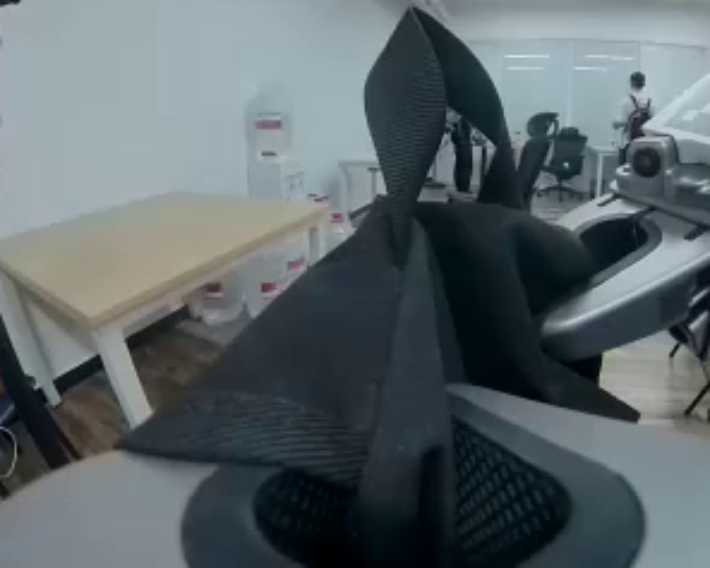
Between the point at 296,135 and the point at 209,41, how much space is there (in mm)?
1051

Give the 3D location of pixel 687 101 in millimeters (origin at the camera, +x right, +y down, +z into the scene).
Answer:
(212, -105, 155)

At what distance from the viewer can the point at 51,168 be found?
4.243 feet

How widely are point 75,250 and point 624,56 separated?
6.209m

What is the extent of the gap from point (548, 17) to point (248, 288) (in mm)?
5426

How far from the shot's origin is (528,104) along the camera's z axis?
14.499ft

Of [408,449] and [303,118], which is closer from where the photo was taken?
[408,449]

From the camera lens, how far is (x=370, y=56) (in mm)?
3532

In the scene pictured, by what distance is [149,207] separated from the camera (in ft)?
5.144

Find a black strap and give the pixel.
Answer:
[411,375]

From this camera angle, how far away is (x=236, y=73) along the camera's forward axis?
2.077 m

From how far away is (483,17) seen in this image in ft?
13.924

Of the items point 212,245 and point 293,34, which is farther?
point 293,34

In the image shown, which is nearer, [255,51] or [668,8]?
[255,51]

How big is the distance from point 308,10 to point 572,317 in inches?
131.62

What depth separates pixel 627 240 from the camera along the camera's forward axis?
177mm

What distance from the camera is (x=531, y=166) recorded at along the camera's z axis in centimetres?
189.2

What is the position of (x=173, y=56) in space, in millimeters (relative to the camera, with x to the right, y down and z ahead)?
(-1054, -1217, 1661)
